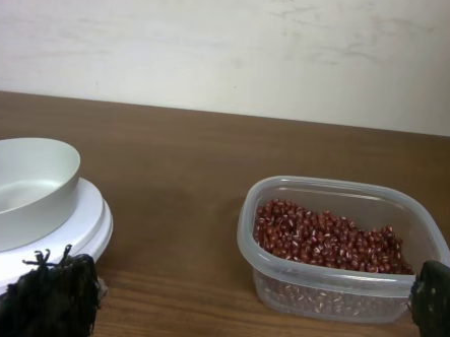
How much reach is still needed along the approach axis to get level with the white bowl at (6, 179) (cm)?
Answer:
about 20.4 centimeters
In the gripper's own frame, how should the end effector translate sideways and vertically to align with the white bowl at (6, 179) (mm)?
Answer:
left 247 millimeters, then down 82 millimeters
